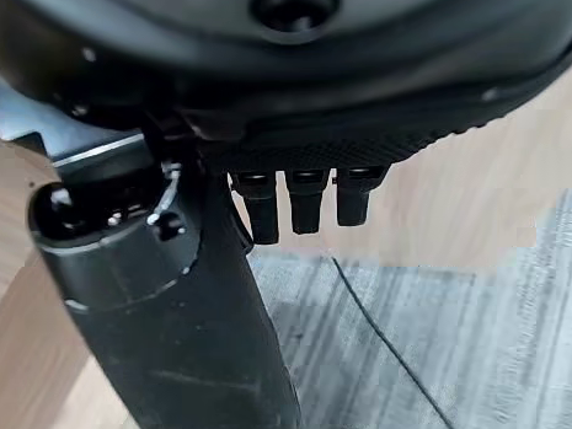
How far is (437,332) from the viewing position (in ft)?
1.93

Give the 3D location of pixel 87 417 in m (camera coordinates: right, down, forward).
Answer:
(-0.300, 0.306, 0.512)

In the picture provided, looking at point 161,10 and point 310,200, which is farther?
point 310,200

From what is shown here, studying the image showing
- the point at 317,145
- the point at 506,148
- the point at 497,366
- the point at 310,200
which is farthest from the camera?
the point at 497,366

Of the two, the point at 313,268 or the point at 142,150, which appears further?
the point at 313,268

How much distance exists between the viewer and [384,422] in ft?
1.77

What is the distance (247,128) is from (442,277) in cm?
63.4

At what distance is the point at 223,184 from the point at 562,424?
0.65 metres

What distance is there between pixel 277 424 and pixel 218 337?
1.48 inches

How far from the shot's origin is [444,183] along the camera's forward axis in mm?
375

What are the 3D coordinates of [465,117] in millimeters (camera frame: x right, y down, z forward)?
(30, -16, 67)

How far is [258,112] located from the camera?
0.194 ft

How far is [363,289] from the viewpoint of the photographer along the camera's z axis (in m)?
0.64

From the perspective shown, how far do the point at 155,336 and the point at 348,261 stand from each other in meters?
0.61

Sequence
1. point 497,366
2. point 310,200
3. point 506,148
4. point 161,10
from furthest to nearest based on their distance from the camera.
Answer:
point 497,366 > point 506,148 > point 310,200 > point 161,10

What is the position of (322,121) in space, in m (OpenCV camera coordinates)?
(0.006, -0.015, 0.063)

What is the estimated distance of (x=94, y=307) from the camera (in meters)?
0.06

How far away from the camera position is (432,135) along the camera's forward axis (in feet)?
0.23

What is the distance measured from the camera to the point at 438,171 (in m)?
0.36

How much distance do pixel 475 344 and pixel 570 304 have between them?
0.499ft

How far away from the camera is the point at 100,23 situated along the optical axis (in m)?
0.05

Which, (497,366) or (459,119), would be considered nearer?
(459,119)

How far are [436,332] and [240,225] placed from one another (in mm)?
585
